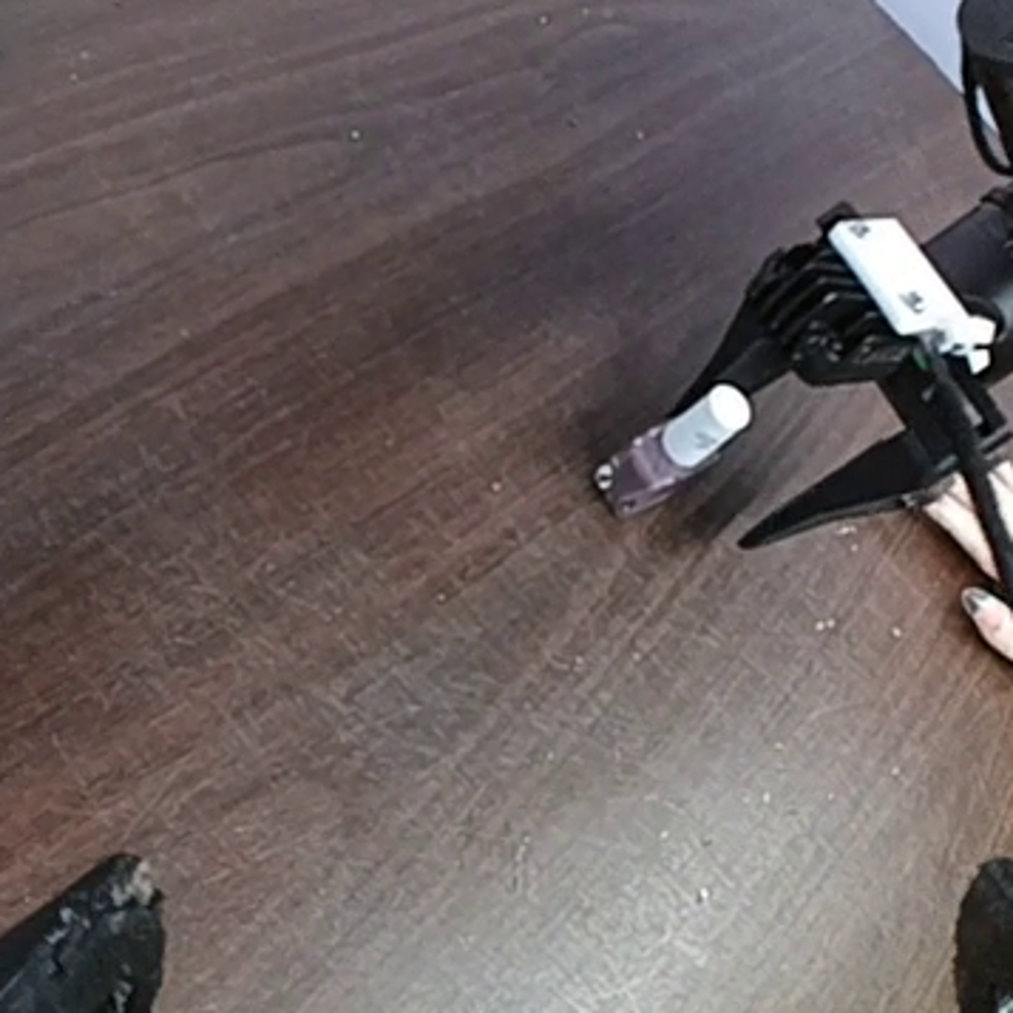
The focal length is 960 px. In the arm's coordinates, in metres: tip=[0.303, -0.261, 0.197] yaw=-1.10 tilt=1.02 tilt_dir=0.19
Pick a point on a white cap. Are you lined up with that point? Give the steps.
White cap: pixel (719, 415)
Where the gripper would land if lowered straight down: (290, 922)
Offset right in the image ≈ 0.111 m
Offset up in the image ≈ 0.161 m
Image right, in the arm's axes = (cos(yaw), sin(yaw)) = (cos(-1.10), sin(-1.10)) = (0.454, -0.891)
Image up, in the arm's axes = (-sin(yaw), cos(yaw)) = (0.891, 0.454)
Move = offset right × image right + offset up × image up = 0.111 × (0.454, -0.891) + 0.161 × (0.891, 0.454) = (0.194, -0.026) m
Goal = tip + move = (0.303, -0.261) + (0.194, -0.026) = (0.497, -0.287) m
Distance to move = √(0.194² + (-0.026)²) = 0.196 m
Lined up (within 0.02 m)? 0.196 ≥ 0.02, so no
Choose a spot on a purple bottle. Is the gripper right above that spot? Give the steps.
Purple bottle: pixel (671, 452)
Where the gripper would land if lowered straight down: (290, 922)
Offset right in the image ≈ 0.106 m
Offset up in the image ≈ 0.158 m
Image right, in the arm's axes = (cos(yaw), sin(yaw)) = (cos(-1.10), sin(-1.10)) = (0.454, -0.891)
Image up, in the arm's axes = (-sin(yaw), cos(yaw)) = (0.891, 0.454)
Move = offset right × image right + offset up × image up = 0.106 × (0.454, -0.891) + 0.158 × (0.891, 0.454) = (0.189, -0.023) m
Goal = tip + move = (0.303, -0.261) + (0.189, -0.023) = (0.492, -0.284) m
Distance to move = √(0.189² + (-0.023)²) = 0.190 m
Lined up (within 0.02 m)? 0.190 ≥ 0.02, so no
